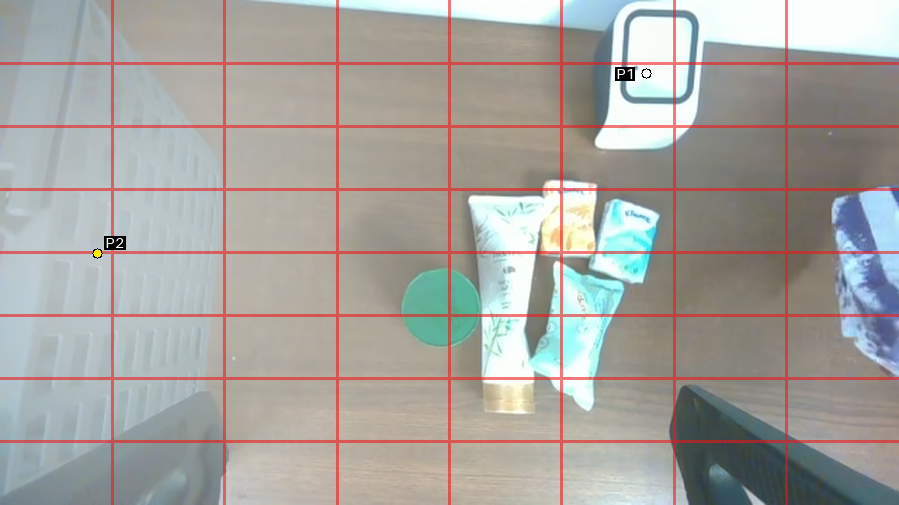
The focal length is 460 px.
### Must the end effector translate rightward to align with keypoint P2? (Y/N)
N

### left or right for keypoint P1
right

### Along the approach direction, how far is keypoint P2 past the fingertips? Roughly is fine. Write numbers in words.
one hundred fifty-seven millimetres

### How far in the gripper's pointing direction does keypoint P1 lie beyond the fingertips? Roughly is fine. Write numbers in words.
three hundred ninety-eight millimetres

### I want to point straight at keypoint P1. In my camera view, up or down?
up

